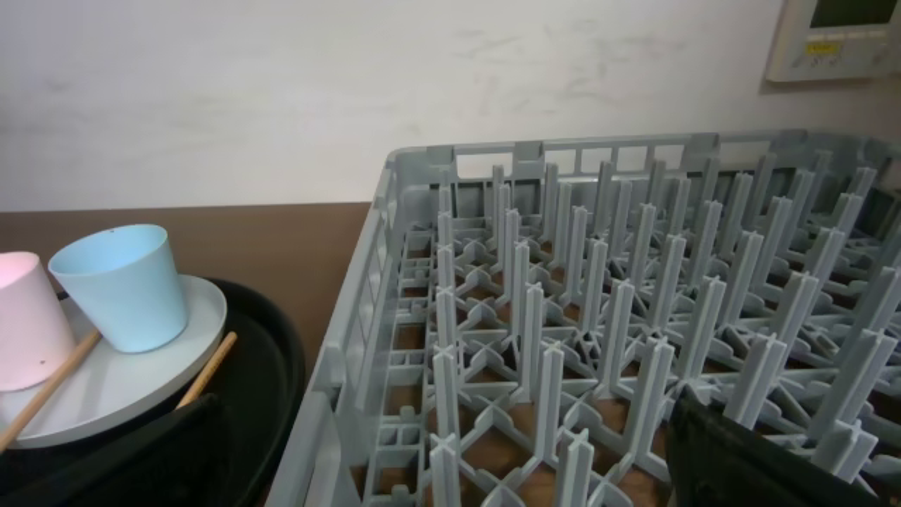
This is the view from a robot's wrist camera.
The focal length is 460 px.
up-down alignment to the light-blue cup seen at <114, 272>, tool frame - down: 7.3 cm
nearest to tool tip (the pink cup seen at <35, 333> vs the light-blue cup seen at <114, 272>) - the light-blue cup
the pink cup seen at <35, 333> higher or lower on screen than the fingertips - higher
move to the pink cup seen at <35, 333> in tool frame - left: 29.6 cm, down: 11.7 cm, forward: 19.7 cm
